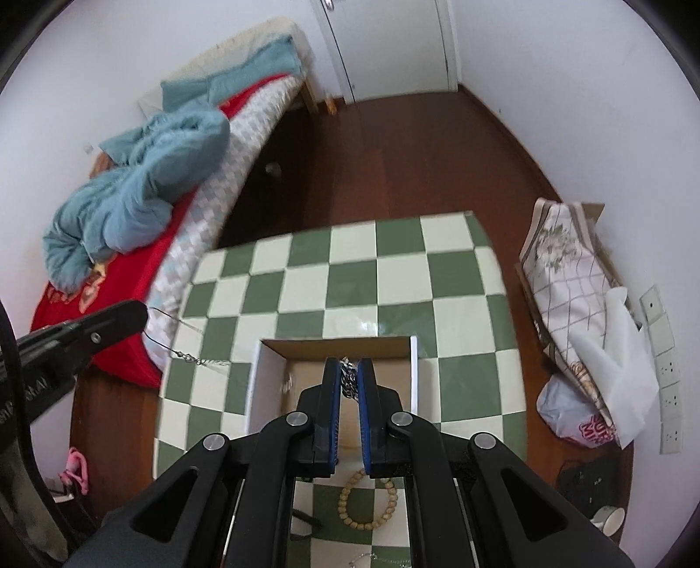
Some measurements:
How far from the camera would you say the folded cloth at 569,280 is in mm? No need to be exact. Around 508mm.
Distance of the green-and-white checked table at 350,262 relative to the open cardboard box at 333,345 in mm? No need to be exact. Around 157mm.
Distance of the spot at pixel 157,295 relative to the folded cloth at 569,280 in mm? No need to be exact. Around 971mm.
